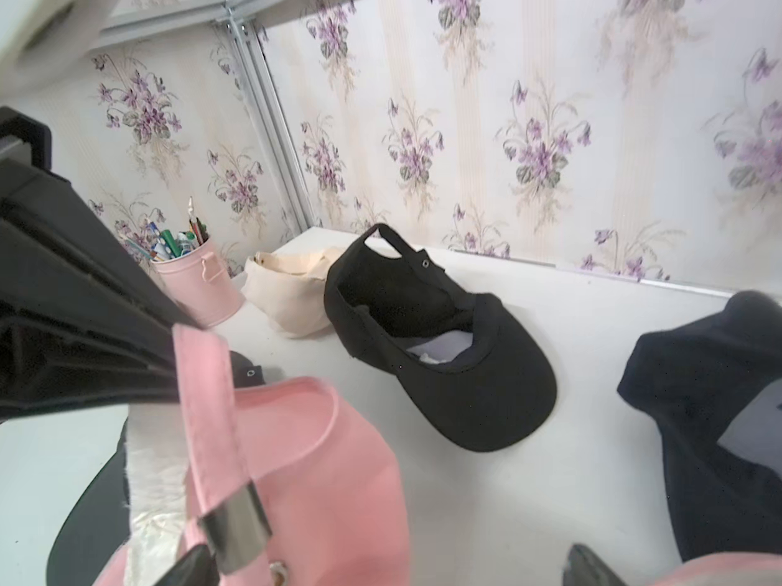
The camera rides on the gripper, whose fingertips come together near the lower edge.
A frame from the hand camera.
required lateral move for the black cap located at (399, 309): right
approach-axis distance from fingertips to the black cap located at (399, 309): 39 centimeters
